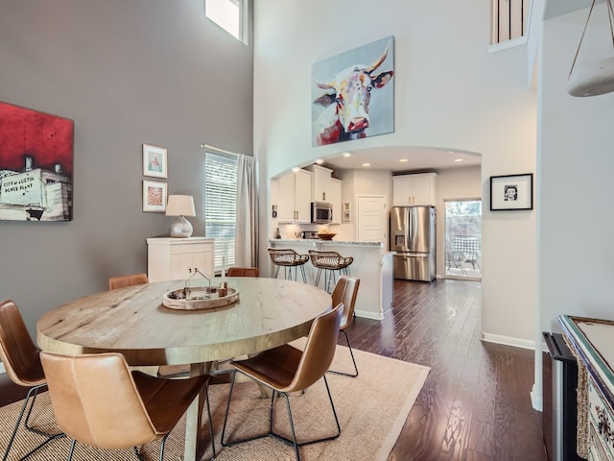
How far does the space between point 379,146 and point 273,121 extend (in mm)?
2003

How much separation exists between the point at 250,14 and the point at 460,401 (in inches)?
251

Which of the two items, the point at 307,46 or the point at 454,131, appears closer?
the point at 454,131

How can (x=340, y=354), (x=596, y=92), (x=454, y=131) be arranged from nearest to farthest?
1. (x=596, y=92)
2. (x=340, y=354)
3. (x=454, y=131)

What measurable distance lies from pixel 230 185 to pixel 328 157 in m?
1.68

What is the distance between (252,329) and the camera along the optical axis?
51.8 inches

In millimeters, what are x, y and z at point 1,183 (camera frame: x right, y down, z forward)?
(-2606, -397, 2543)

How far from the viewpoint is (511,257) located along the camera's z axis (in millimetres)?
3098

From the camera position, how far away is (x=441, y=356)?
281 centimetres

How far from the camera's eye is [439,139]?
139 inches

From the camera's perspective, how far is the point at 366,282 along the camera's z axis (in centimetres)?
412

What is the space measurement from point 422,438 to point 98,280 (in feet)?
11.0

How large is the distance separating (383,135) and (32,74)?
3743 mm

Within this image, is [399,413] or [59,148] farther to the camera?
[59,148]

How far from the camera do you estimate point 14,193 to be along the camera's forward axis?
8.57 ft

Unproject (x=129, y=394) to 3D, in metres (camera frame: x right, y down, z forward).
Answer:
(-0.61, 0.56, 1.02)

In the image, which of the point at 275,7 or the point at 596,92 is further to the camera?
the point at 275,7

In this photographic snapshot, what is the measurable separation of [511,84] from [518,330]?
2553mm

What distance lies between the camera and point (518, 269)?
3.07 metres

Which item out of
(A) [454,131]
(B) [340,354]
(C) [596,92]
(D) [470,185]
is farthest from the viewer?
(D) [470,185]

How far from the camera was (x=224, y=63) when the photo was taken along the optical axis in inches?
188

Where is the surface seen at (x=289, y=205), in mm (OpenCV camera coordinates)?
(-329, -471, 5523)

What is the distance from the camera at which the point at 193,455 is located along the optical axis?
1468mm
